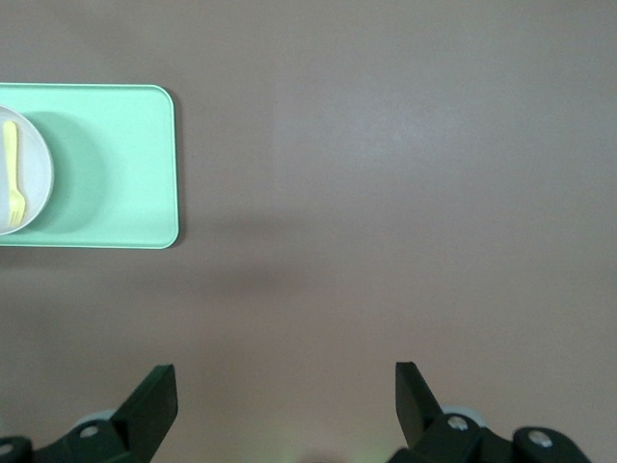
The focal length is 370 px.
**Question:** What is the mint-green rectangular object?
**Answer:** A tray

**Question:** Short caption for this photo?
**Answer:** Robot gripper above a partly visible table setting

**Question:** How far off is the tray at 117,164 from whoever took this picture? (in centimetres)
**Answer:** The camera is 61.5 cm from the tray at 117,164.

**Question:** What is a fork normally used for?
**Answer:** It is used for picking up and eating food.

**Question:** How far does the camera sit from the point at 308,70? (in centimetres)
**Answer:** 58.5 cm from the camera.

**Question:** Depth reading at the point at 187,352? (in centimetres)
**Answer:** The depth is 67.0 cm.

